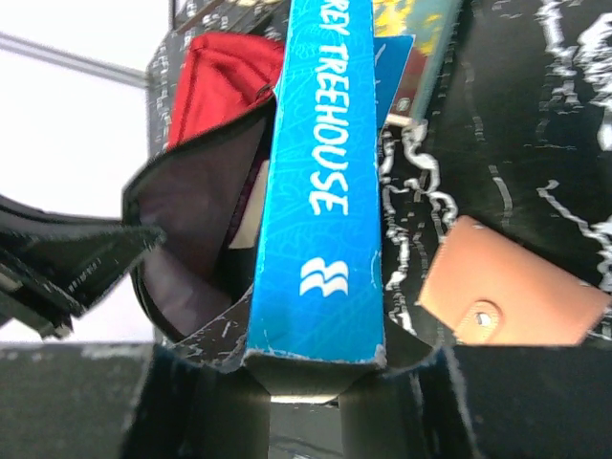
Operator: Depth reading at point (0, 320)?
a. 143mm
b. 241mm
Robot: b.
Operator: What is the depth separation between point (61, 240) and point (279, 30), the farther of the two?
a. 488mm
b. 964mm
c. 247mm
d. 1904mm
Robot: c.
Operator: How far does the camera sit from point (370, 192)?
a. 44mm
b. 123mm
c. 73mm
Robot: c.
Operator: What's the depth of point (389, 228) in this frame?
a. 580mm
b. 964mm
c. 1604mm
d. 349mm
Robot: d.
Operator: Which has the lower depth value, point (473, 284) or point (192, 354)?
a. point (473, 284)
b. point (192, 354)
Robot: b.
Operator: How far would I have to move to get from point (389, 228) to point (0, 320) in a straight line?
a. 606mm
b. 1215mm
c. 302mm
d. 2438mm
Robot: c.
